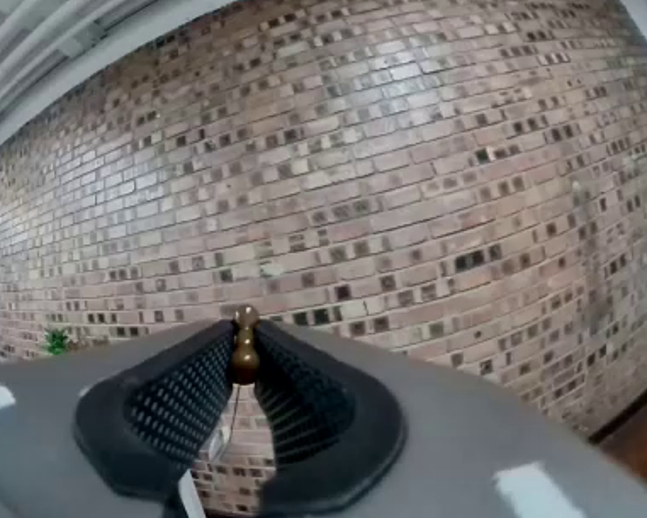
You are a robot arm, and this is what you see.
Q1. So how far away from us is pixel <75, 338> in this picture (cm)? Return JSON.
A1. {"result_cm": 87.8}

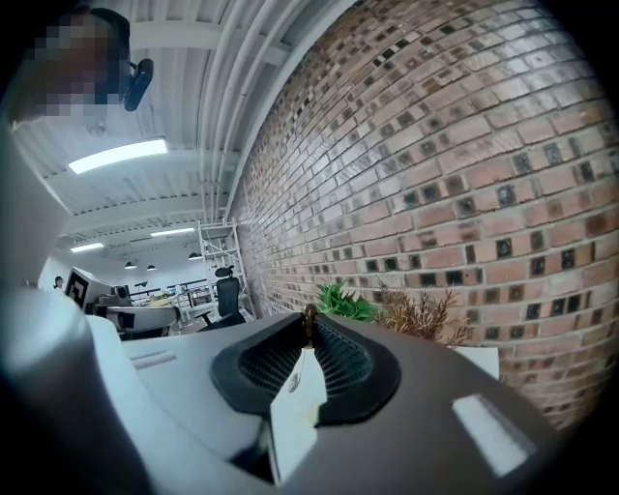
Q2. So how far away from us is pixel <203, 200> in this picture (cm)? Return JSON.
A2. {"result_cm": 248.7}

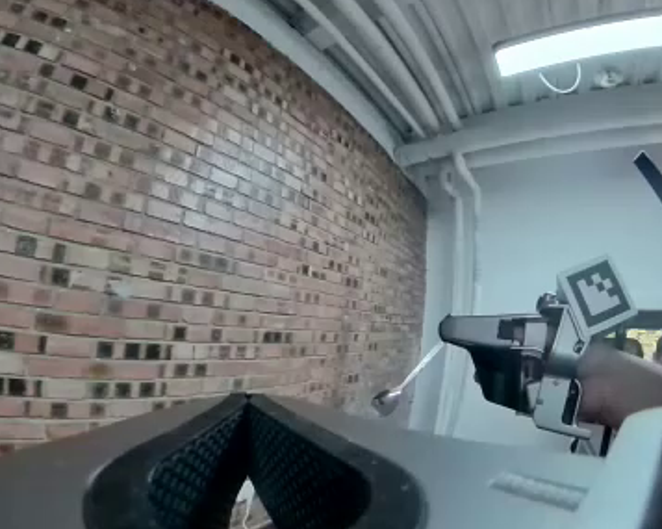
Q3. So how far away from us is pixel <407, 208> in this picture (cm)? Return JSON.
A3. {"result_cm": 239.1}

